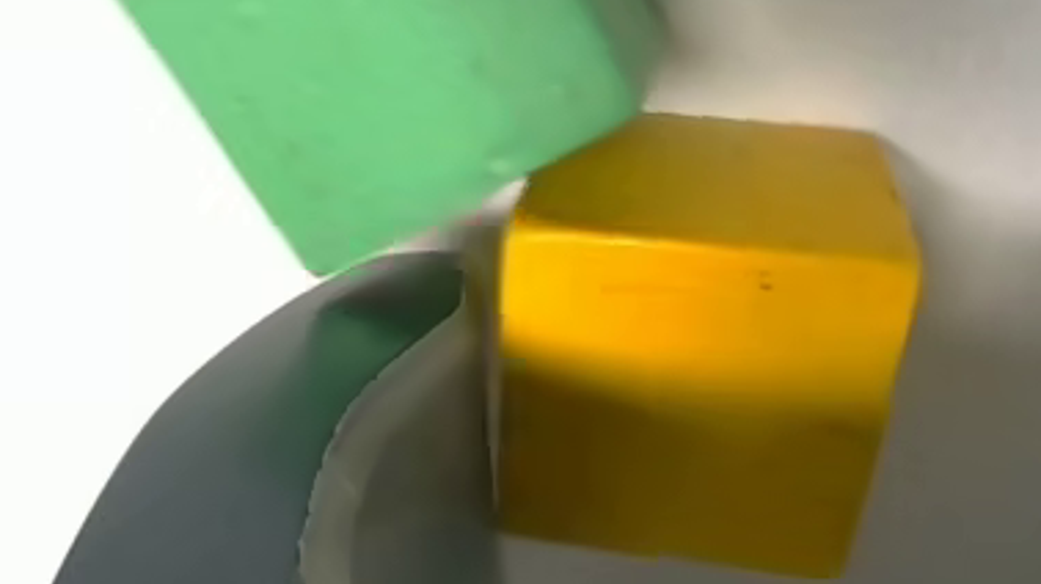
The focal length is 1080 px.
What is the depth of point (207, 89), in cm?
10.6
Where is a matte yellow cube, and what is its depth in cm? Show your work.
Location: (711, 276)
Endpoints: (502, 318), (899, 362)
Apparent size = √((899 - 502)² + (362 - 318)²) = 399 px
Real size ≈ 3.8 cm
Depth = focal length × real size / apparent size = 1080 × 3.8 / 399 = 10.3 cm
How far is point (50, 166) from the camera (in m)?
0.160
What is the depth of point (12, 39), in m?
0.151
